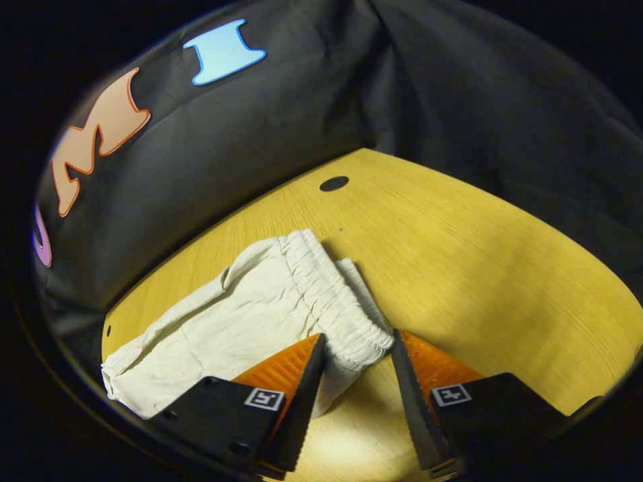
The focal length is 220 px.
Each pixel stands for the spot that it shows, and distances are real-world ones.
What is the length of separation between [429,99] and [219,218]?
2.213 ft

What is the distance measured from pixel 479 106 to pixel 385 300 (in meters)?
0.558

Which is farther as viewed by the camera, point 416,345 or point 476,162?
point 476,162

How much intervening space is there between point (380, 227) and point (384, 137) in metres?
0.426

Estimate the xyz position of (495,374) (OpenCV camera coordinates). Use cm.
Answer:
(11.0, 10.3, 7.9)

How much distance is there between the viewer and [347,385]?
0.373ft

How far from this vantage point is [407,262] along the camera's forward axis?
0.632 ft

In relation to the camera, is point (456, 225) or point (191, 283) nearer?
point (456, 225)

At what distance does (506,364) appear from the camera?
0.080 m

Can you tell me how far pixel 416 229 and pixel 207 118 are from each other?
1.599 feet

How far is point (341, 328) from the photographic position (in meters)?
0.135

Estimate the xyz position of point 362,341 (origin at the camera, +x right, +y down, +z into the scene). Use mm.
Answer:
(25, 74, 123)

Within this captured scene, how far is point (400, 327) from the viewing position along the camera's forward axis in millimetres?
144

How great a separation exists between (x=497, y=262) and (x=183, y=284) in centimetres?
47.3

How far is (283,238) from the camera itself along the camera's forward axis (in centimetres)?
22.6

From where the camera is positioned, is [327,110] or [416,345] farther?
[327,110]

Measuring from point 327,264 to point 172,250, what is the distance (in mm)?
537

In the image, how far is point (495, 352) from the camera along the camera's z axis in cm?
9.2

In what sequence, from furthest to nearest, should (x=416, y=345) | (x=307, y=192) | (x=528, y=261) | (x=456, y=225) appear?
(x=307, y=192) > (x=456, y=225) > (x=528, y=261) > (x=416, y=345)

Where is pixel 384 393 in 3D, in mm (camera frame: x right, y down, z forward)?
(37, 118, 106)

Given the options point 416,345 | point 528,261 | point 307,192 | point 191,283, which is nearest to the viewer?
point 416,345

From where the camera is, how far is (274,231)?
0.347 m

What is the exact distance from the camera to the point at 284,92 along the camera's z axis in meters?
0.375
